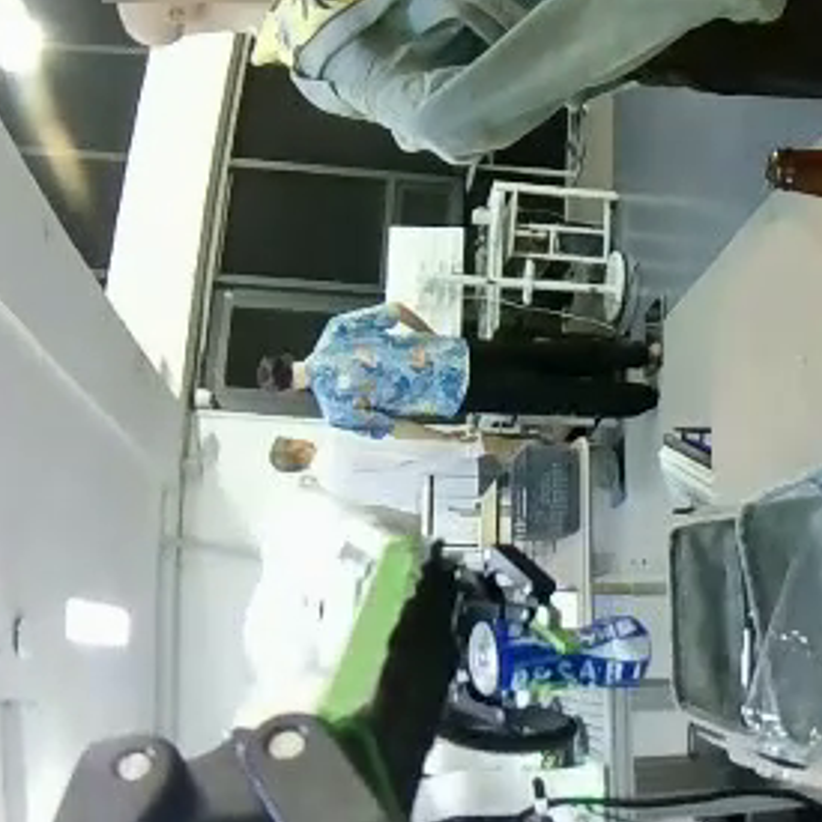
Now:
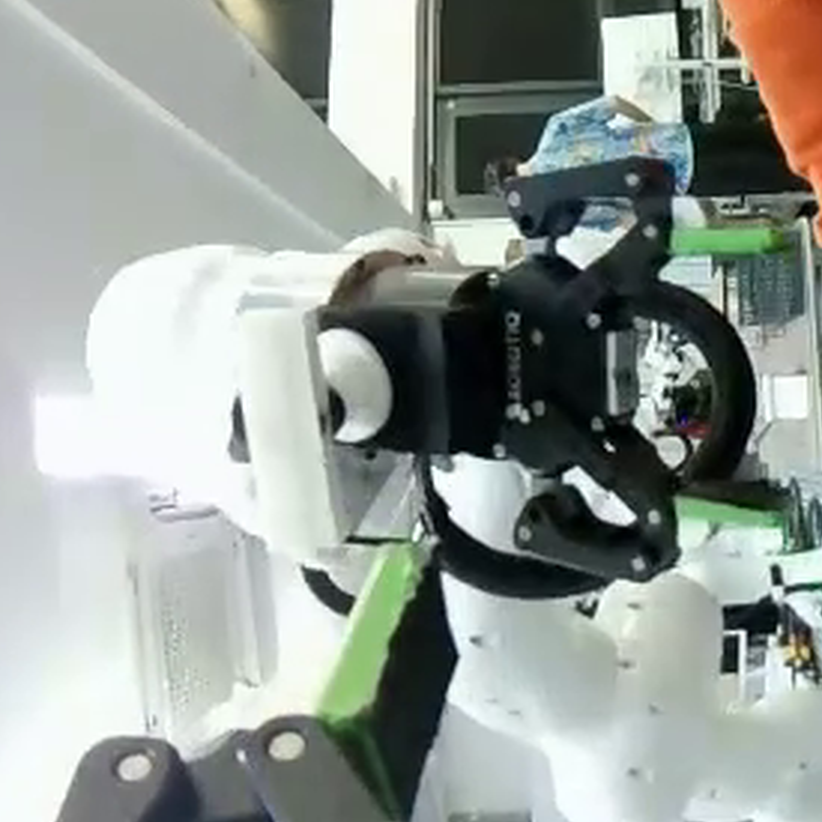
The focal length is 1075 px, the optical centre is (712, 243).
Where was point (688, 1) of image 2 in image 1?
[478, 217]
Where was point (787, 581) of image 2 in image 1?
[550, 794]
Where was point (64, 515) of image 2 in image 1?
out of view
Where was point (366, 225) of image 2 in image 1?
[133, 405]
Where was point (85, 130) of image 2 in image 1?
out of view
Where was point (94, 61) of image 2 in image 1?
out of view
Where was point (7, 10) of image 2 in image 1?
out of view
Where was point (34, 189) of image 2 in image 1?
out of view
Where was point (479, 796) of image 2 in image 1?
out of view
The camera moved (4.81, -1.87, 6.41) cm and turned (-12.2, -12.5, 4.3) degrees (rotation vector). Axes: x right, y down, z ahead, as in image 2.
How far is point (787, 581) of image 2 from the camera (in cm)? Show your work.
Match in image 1: (550, 794)
Lens distortion: too large to triangulate
Estimated depth ≈ 247.1 cm
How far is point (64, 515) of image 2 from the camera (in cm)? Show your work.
Match in image 1: out of view, so can't triangulate
Estimated depth ≈ 222.6 cm
